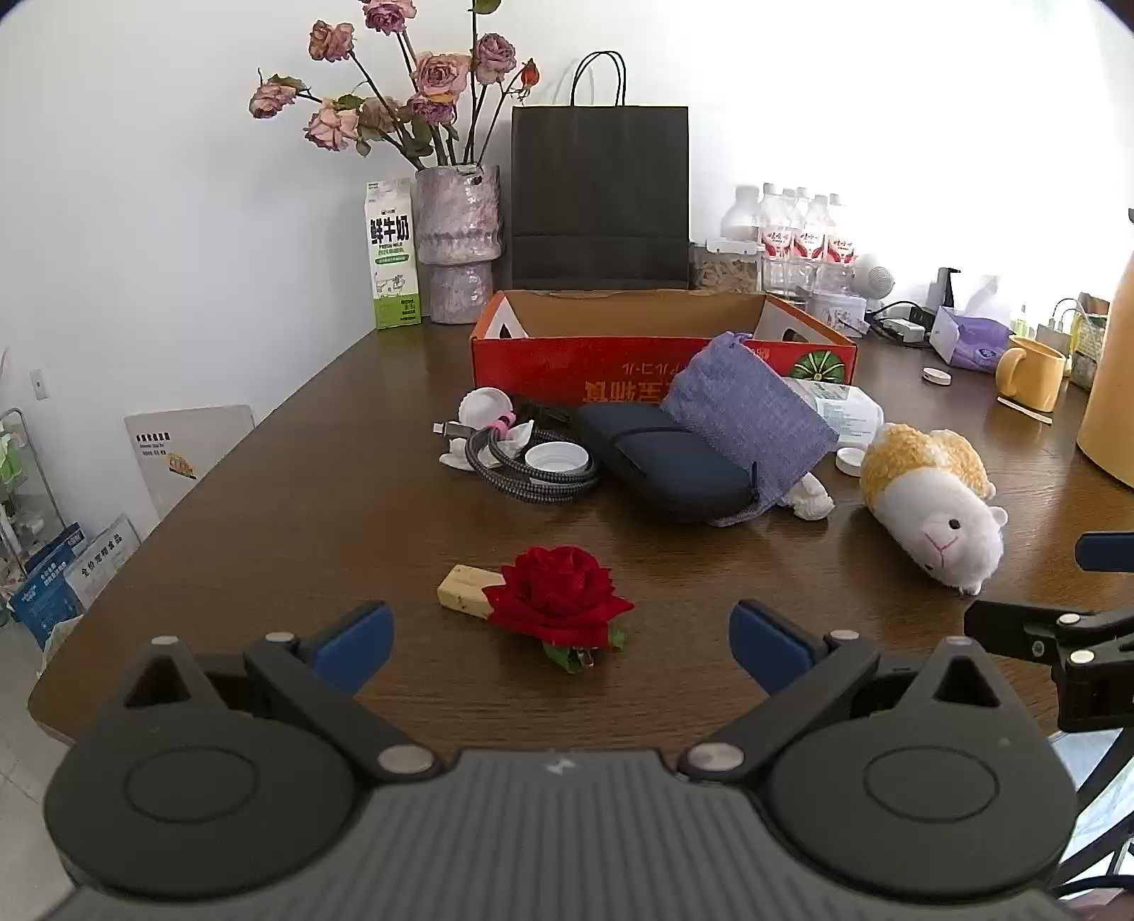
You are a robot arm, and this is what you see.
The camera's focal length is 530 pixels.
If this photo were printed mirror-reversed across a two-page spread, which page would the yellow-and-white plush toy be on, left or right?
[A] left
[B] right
A
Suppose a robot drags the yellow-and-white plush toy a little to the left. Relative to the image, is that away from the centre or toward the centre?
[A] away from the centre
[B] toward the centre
B
